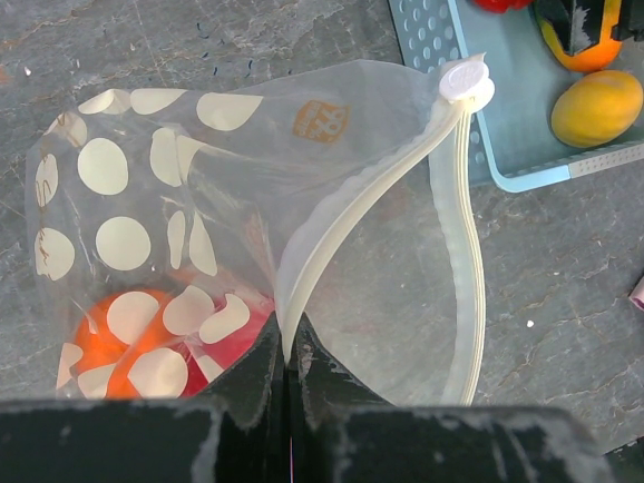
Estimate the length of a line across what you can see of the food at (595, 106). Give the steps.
Actual size ≈ 5.8 cm
Endpoints: (577, 82), (618, 136)
Size in pixels = √((618 - 577)² + (136 - 82)²) = 68 px
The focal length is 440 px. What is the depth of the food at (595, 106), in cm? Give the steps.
Distance from the camera = focal length · actual size / size in pixels = 440 · 5.8 / 68 = 37.5 cm
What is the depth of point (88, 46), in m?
0.305
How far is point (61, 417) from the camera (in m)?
0.033
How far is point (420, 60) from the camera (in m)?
0.348
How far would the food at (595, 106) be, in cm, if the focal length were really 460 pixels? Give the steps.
Distance from the camera = focal length · actual size / size in pixels = 460 · 5.8 / 68 = 39.2 cm
